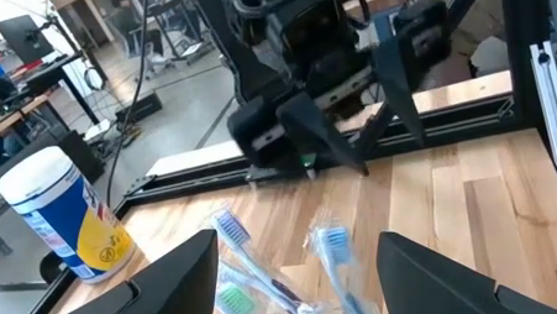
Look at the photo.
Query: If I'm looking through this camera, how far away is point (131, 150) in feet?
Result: 12.6 feet
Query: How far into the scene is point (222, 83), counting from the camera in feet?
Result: 14.8 feet
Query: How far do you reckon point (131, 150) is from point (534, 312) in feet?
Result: 13.3 feet
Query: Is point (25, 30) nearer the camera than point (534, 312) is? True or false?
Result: false
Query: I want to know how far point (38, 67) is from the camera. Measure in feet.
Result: 12.5 feet
